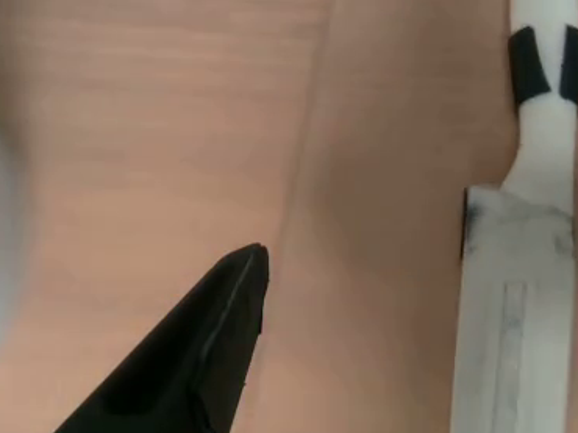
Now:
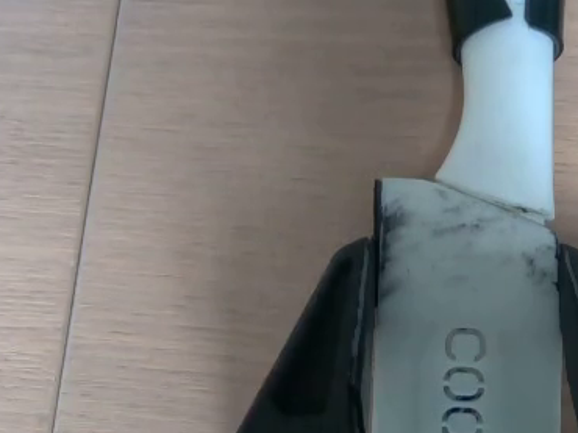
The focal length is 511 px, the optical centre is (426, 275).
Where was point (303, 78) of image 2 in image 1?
[420, 125]
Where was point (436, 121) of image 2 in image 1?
[505, 157]
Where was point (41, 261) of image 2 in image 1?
[251, 229]
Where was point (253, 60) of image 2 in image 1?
[388, 111]
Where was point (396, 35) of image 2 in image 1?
[482, 99]
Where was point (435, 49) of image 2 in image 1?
[507, 110]
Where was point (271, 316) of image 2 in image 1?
[389, 274]
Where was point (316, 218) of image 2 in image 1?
[422, 215]
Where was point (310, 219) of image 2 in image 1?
[418, 215]
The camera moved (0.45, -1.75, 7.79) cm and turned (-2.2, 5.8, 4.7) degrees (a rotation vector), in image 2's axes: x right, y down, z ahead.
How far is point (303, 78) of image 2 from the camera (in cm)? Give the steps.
In image 1: (420, 125)
Lens distortion: small
Corrected for the turn = (420, 125) rotated by (2.2, -5.8, -4.7) degrees = (354, 105)
Parallax in x = 354 − 303 = 51 px
Pixels from centre = 354 − 426 = -72 px
Depth = (focal length × move right − pixels from centre × move ahead) / parallax = (511 × 0.45 − (-72) × 7.79) / 51 = (229.95 − (-560.88)) / 51 = 790.83 / 51 = 15.5 cm
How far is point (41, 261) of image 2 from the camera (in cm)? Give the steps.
In image 1: (251, 229)
Lens distortion: small
Corrected for the turn = (251, 229) rotated by (2.2, -5.8, -4.7) degrees = (186, 224)
Parallax in x = 186 − 41 = 145 px
Pixels from centre = 186 − 426 = -240 px
Depth = (focal length × move right − pixels from centre × move ahead) / parallax = (511 × 0.45 − (-240) × 7.79) / 145 = (229.95 − (-1869.6)) / 145 = 2099.55 / 145 = 14.5 cm
